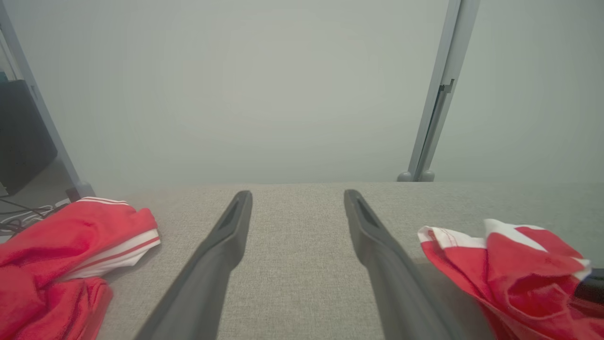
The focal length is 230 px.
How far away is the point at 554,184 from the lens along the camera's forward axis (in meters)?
0.401

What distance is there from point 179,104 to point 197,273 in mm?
610

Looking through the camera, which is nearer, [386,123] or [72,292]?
[72,292]

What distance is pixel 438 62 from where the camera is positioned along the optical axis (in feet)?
1.820

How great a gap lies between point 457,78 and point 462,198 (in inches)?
15.57

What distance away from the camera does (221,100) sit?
22.39 inches

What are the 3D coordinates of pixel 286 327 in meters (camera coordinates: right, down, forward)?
(-0.013, 0.115, 0.180)

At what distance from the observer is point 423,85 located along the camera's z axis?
1.896ft

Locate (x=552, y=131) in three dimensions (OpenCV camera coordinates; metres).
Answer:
(0.737, -0.143, 0.649)

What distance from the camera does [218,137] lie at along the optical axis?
61.4cm

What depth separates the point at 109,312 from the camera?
19.1cm

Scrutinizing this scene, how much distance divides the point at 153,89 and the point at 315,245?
551 millimetres

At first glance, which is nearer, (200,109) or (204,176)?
(200,109)

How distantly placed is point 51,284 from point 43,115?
62.9 centimetres

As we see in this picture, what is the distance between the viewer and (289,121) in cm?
60.5

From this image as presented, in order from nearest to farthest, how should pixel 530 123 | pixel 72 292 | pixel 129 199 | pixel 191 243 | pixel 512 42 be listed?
1. pixel 72 292
2. pixel 191 243
3. pixel 129 199
4. pixel 512 42
5. pixel 530 123

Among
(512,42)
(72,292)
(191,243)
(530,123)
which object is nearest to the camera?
(72,292)

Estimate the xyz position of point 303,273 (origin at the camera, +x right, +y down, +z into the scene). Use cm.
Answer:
(0.1, 8.9, 22.3)

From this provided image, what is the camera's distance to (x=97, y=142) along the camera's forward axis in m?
0.596

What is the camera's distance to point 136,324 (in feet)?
0.601

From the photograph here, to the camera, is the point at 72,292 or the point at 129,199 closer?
the point at 72,292

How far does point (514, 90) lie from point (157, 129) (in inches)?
36.96

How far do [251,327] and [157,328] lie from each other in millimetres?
154
